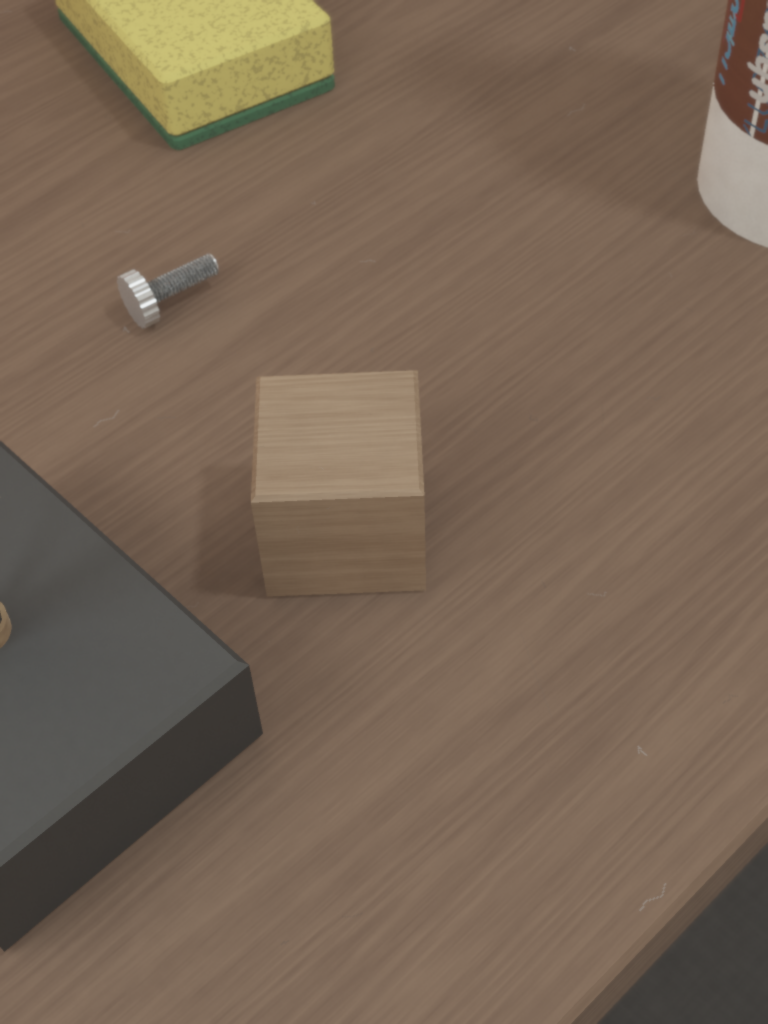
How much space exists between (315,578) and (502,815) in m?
0.086

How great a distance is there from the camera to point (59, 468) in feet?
1.447

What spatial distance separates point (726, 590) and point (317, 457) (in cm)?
12.4

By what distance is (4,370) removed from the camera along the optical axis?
46.8 centimetres

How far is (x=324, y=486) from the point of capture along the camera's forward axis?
1.225 ft

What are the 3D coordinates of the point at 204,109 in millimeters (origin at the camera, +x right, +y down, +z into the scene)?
(-67, -151, 530)

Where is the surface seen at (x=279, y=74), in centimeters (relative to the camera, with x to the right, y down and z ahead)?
(-4.0, -16.6, 53.8)

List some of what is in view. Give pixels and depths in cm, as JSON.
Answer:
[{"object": "cube", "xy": [339, 483], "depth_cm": 37.4}]

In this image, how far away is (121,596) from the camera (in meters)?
0.363

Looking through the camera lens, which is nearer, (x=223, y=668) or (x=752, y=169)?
(x=223, y=668)

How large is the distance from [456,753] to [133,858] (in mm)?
88

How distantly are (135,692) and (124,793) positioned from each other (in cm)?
2.4

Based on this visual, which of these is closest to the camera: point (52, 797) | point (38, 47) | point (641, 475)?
point (52, 797)

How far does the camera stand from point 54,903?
0.347 meters

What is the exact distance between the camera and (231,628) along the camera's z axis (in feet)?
1.317

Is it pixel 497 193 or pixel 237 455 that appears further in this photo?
pixel 497 193

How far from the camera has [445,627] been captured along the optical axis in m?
0.399

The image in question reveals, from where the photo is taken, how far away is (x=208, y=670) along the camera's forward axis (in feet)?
1.141
